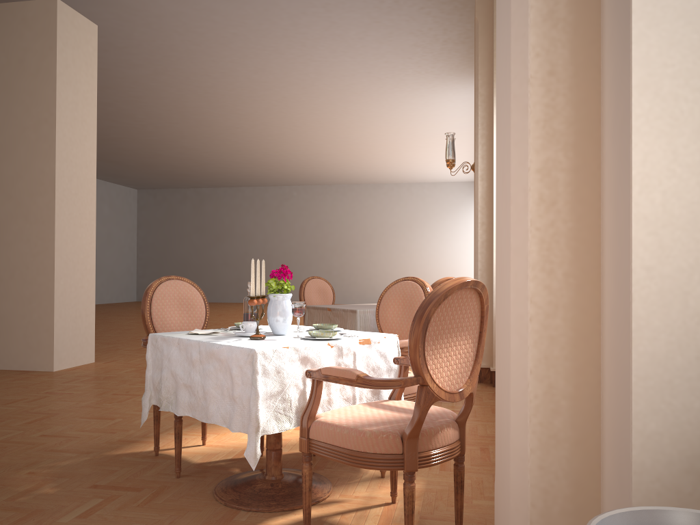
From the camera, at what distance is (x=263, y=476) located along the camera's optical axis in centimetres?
263

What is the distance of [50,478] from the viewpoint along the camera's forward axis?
2777 mm

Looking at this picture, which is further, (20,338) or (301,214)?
(301,214)

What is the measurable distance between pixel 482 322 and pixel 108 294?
19.7 metres

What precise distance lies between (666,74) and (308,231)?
1975 centimetres

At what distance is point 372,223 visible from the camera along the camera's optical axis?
791 inches

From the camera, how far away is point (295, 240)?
2058 cm

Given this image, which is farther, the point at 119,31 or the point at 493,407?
the point at 119,31

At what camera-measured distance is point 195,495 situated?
2569 millimetres

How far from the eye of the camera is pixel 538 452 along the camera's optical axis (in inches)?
41.3

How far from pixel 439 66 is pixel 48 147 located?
547cm

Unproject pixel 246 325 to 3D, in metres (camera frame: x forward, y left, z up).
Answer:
(2.52, 0.43, -0.23)

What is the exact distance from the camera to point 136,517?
2.33 meters

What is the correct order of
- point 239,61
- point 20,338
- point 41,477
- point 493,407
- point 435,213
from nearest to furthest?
point 41,477 < point 493,407 < point 20,338 < point 239,61 < point 435,213

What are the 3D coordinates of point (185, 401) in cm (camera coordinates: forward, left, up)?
(241, 65, -52)

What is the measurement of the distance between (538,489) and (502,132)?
2.45 feet

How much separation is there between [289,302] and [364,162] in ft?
46.2

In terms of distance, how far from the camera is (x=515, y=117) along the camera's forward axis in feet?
3.56

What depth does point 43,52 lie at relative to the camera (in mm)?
5899

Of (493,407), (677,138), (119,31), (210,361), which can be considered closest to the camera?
(677,138)

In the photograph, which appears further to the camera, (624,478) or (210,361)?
(210,361)

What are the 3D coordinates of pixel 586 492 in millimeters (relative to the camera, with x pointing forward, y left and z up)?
(1034, -403, -380)

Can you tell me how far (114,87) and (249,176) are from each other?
874cm
